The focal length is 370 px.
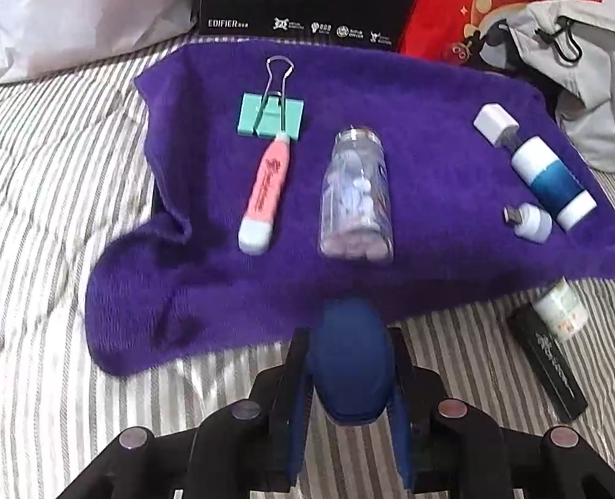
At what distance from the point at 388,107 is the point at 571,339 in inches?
9.03

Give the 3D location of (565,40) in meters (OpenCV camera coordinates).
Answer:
(0.238, -0.200, 0.246)

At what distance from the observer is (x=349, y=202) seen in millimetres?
187

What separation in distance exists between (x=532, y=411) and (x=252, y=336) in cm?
16.0

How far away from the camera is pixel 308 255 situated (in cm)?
19.9

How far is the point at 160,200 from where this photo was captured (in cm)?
16.6

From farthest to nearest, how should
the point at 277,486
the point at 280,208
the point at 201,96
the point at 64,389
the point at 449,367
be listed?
the point at 201,96 → the point at 280,208 → the point at 449,367 → the point at 64,389 → the point at 277,486

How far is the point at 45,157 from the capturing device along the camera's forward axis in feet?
0.70

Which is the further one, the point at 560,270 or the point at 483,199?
the point at 483,199

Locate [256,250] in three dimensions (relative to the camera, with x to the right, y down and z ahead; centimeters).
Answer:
(-2.6, 0.1, 19.0)

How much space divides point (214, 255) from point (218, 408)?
7.6cm

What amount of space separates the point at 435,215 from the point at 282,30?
245 mm

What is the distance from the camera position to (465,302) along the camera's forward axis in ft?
0.64

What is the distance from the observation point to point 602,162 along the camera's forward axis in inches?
12.27

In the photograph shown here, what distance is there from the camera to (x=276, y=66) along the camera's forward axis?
26.2 centimetres

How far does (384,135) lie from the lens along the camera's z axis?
10.47 inches

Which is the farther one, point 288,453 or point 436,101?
point 436,101

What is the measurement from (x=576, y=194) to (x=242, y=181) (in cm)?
24.4

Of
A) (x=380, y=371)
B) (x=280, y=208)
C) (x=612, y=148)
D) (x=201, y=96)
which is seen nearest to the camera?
(x=380, y=371)

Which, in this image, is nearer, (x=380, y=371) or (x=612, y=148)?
(x=380, y=371)

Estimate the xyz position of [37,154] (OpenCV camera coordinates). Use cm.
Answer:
(-19.9, -6.7, 21.2)

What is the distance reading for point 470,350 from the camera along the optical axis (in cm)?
18.6

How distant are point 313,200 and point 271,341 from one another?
0.293ft
